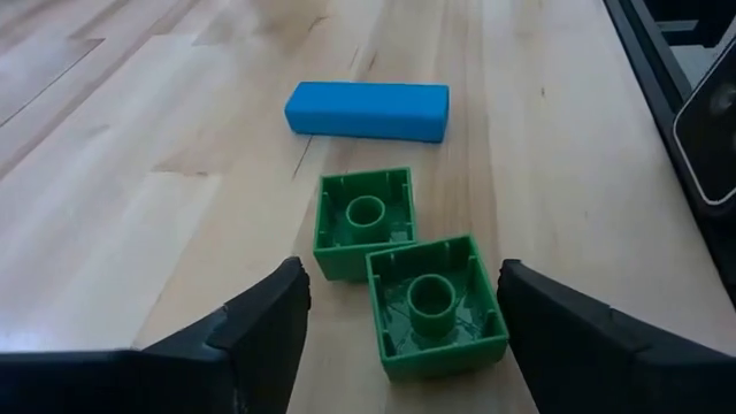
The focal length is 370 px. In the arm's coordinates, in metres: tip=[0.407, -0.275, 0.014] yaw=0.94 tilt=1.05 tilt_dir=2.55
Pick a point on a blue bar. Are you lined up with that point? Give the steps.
Blue bar: at (368, 110)
Where the gripper would land, going straight down: (405, 275)
Error right in the picture: about -0.011 m
Error up in the picture: about 0.085 m
Picture right, in the arm's axes = (cos(yaw), sin(yaw)) = (cos(0.94), sin(0.94)) = (0.590, 0.808)
Picture up, in the arm's axes = (-sin(yaw), cos(yaw)) = (-0.808, 0.590)
Move = error right * picture right + error up * picture up = -0.011 * (0.590, 0.808) + 0.085 * (-0.808, 0.590) = (-0.075, 0.041) m
Goal = tip + move = (0.407, -0.275) + (-0.075, 0.041) = (0.332, -0.234) m
Distance to move = sqrt((-0.075)^2 + 0.041^2) = 0.085 m
Lined up (within 0.02 m)? 0.085 >= 0.02, so no
